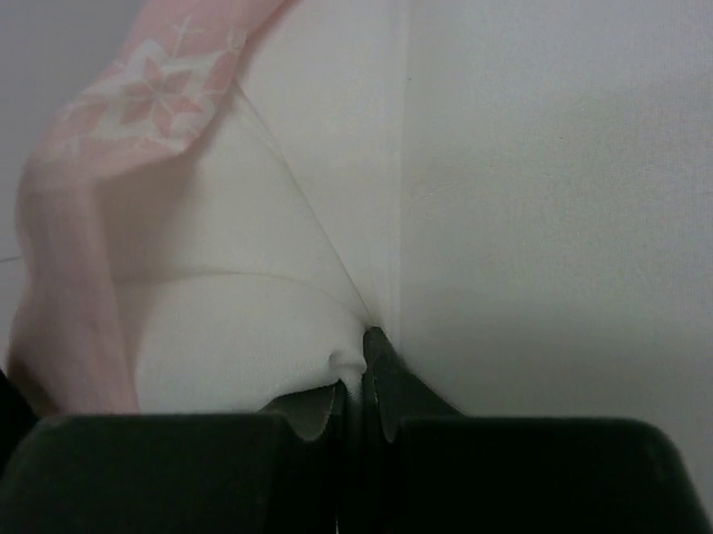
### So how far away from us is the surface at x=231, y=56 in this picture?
Around 19.7 cm.

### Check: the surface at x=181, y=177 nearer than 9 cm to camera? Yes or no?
No.

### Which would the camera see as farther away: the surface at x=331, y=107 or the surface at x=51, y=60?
The surface at x=51, y=60.

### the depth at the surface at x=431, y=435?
Around 3.3 cm.

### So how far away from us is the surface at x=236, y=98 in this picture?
Around 19.4 cm.

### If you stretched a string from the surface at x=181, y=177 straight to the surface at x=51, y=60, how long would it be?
Around 44.7 cm.

